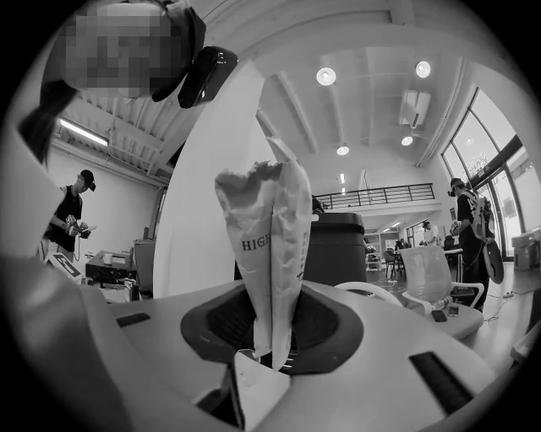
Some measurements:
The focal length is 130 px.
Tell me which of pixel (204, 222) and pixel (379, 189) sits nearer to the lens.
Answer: pixel (204, 222)
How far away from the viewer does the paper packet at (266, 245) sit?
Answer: approx. 0.07 metres
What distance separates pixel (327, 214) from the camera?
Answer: approx. 0.40 metres
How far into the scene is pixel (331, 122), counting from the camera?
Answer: approx. 3.75 metres
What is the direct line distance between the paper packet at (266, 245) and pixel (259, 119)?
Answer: approx. 5.19 metres
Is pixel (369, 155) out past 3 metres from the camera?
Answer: yep
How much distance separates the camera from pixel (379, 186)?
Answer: approx. 4.29 metres
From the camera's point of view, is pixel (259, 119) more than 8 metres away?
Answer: nope
